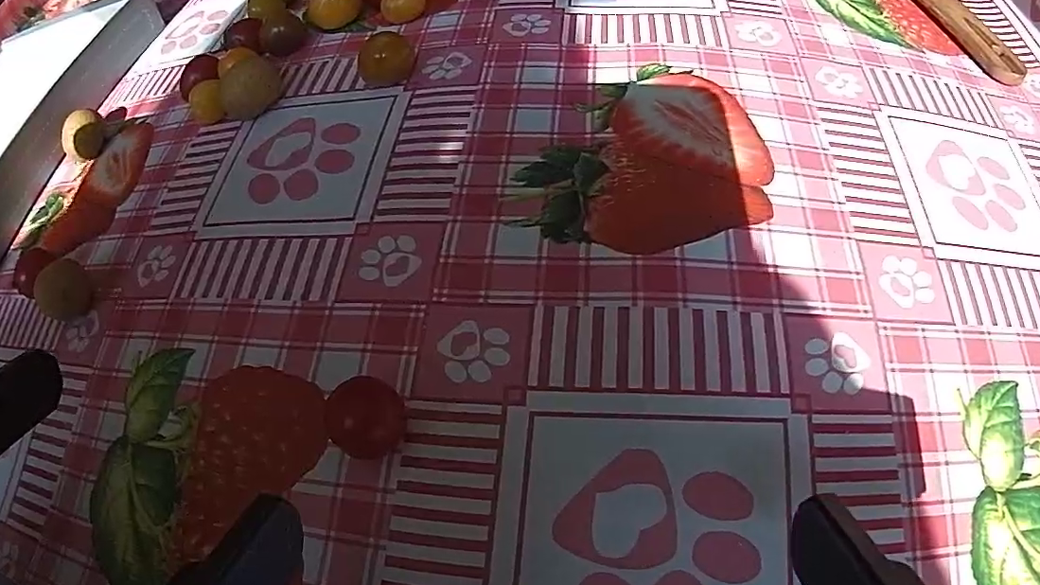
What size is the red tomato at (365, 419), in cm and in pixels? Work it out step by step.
Real span ≈ 1.9 cm
Edge pixels: (365, 376), (365, 457)
Apparent span = 457 − 376 = 81 px
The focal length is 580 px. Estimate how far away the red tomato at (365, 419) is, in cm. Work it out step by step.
Distance from the camera = focal length × real span ÷ apparent span = 580 × 1.9 ÷ 81 = 13.6 cm
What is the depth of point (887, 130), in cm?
18.0
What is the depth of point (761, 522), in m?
0.12
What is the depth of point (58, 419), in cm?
15.1
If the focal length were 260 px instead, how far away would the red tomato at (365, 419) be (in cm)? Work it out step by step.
Distance from the camera = focal length × real span ÷ apparent span = 260 × 1.9 ÷ 81 = 6.1 cm
